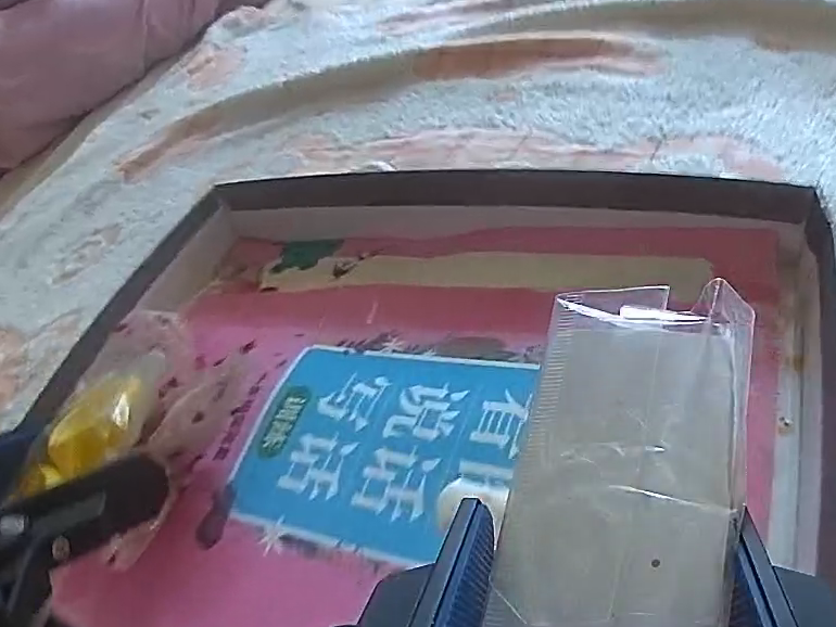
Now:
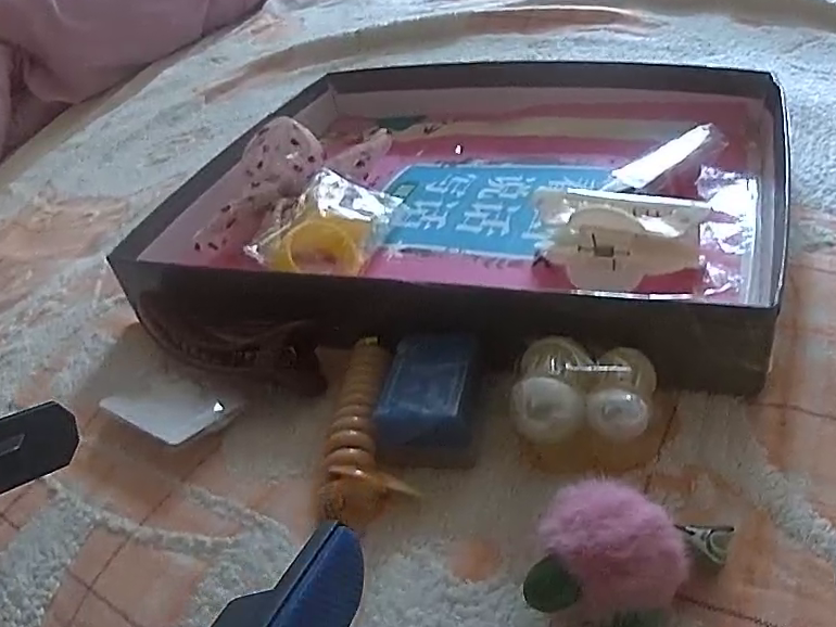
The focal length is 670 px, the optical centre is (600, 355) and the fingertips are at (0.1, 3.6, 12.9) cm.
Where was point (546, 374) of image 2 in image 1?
out of view
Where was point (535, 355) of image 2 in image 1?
out of view
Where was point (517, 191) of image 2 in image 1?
[438, 422]
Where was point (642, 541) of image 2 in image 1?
out of view
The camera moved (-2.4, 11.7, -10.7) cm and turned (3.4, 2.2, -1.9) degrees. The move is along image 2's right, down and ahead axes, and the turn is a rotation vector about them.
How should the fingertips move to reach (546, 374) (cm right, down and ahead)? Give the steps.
Match in image 1: out of view, so can't triangulate
Depth: about 20.1 cm
Right of the camera = (x - centre x) * depth / focal length = (546 - 600) * 20.1 / 670 = -1.6 cm
Down from the camera = (y - centre y) * depth / focal length = (374 - 355) * 20.1 / 670 = 0.6 cm
Offset = (right, down, depth) - fingertips = (-1.6, 0.6, 20.1) - (0.1, 3.6, 12.9) = (-1.7, -3.0, 7.2) cm
Between the fingers? no
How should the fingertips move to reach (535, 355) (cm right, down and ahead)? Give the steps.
Match in image 1: out of view, so can't triangulate
Depth: about 21.1 cm
Right of the camera = (x - centre x) * depth / focal length = (535 - 600) * 21.1 / 670 = -2.0 cm
Down from the camera = (y - centre y) * depth / focal length = (355 - 355) * 21.1 / 670 = 0.0 cm
Offset = (right, down, depth) - fingertips = (-2.0, 0.0, 21.1) - (0.1, 3.6, 12.9) = (-2.1, -3.6, 8.2) cm
Between the fingers? no
